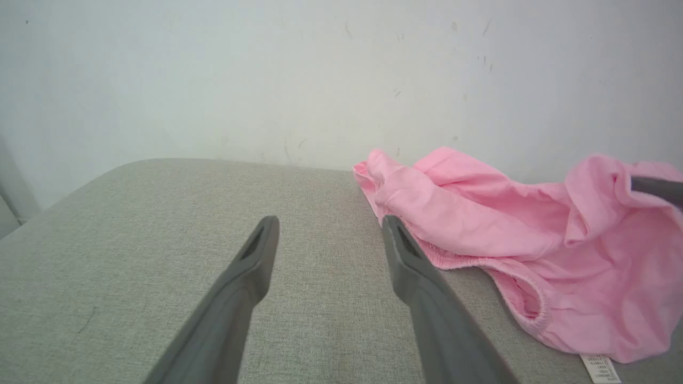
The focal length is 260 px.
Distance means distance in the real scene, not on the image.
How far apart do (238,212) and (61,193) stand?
0.77 meters

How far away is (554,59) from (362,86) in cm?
39.6

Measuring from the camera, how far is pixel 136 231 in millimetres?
281

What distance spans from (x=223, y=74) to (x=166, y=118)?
17.9cm

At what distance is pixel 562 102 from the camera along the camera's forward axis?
21.62 inches

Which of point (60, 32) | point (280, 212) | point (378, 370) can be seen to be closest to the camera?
point (378, 370)

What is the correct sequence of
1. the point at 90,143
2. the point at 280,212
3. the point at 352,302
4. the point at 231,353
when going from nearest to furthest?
the point at 231,353 → the point at 352,302 → the point at 280,212 → the point at 90,143

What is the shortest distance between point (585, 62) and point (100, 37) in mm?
996

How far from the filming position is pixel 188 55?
0.52 meters

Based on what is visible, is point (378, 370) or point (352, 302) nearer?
point (378, 370)

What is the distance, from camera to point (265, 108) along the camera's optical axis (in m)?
0.57

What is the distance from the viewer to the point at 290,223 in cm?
30.5

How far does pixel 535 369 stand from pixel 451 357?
20.5 cm

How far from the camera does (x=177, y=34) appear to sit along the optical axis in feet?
1.63

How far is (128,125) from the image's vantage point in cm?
59.5

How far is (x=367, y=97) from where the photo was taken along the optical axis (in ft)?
1.83

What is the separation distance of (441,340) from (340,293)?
0.18 meters

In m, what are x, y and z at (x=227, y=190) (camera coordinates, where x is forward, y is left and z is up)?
(0.367, 0.160, 0.021)

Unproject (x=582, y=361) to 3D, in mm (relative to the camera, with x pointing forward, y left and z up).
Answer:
(197, -196, -127)

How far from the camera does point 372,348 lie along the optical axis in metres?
0.20

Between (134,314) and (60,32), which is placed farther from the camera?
(60,32)

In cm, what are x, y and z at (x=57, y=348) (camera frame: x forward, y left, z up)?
(17.5, 20.6, -10.5)

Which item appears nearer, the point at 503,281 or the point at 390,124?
the point at 503,281
